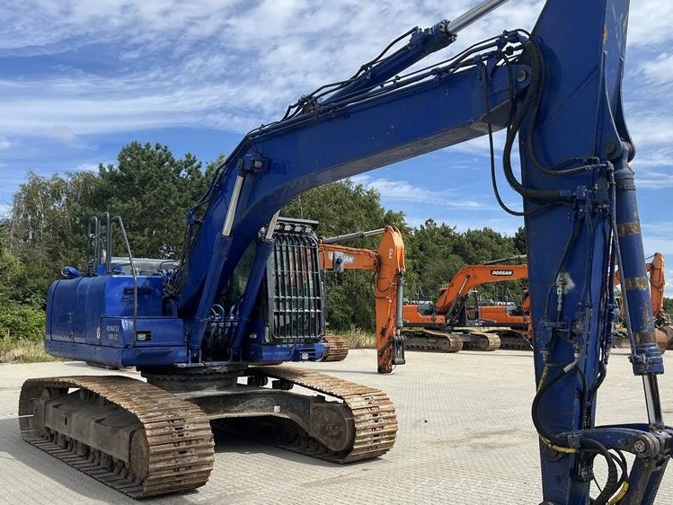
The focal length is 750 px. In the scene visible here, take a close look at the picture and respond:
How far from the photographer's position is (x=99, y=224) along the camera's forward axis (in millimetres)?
9536

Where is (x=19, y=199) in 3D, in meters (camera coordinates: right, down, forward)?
(-21.66, -3.59, 51.75)

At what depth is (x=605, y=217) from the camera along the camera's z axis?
4.88m

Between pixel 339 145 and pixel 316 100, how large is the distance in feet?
1.97

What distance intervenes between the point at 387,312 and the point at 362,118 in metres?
12.9

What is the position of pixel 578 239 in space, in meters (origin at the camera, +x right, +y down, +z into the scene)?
(1.62, -0.09, 4.98)

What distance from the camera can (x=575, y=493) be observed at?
15.8 ft

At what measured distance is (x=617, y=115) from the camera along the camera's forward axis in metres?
5.03

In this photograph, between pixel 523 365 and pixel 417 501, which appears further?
pixel 523 365

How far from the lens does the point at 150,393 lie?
7712 millimetres

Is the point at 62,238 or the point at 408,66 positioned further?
the point at 62,238

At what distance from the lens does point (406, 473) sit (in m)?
7.61

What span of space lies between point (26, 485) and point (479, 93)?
225 inches

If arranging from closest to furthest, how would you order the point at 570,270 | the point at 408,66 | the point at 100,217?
the point at 570,270, the point at 408,66, the point at 100,217

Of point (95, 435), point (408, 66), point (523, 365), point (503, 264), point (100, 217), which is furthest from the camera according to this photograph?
point (503, 264)

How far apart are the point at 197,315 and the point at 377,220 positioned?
3572 cm

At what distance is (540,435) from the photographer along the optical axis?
16.4 ft

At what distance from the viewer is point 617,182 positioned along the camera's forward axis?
4.86 meters

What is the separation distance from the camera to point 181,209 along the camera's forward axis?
128 ft

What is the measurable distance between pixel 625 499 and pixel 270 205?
4.47 m

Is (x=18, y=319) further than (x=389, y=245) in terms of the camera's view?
Yes

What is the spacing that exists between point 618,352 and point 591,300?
78.0 ft

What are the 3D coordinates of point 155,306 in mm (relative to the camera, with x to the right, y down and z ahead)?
(-2087, 629, 8701)
